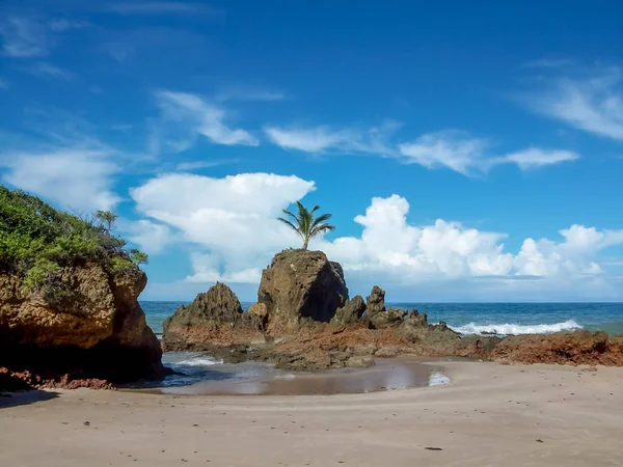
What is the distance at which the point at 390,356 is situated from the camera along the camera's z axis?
25375mm

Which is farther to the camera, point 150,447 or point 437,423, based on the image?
point 437,423

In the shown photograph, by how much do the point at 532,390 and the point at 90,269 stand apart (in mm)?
12354

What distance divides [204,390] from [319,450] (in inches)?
342

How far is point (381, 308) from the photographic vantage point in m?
31.5

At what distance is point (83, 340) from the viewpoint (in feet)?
45.8

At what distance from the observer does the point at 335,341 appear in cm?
2844

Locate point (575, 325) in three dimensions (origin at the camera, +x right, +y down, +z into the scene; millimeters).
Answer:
(30370, 10561, 58562)

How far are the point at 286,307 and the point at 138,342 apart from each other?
60.9 ft

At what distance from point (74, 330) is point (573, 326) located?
56.8 meters

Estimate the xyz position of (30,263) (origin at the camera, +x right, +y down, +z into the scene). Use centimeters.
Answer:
(-717, 76, 1301)

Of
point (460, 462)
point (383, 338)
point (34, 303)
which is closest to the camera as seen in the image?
point (460, 462)

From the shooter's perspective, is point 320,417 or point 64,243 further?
point 64,243

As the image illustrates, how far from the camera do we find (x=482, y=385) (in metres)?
15.0

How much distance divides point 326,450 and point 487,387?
28.9 ft

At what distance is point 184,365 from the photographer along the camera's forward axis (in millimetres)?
22281

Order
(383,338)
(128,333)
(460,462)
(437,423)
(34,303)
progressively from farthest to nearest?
(383,338) > (128,333) > (34,303) > (437,423) > (460,462)

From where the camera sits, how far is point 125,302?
1532 centimetres

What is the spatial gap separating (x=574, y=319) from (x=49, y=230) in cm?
7217

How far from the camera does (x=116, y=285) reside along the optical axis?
14680 millimetres

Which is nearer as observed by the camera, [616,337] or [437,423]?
[437,423]

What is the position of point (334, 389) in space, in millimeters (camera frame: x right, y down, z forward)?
(712, 4765, 15539)

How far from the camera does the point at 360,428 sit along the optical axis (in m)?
8.94
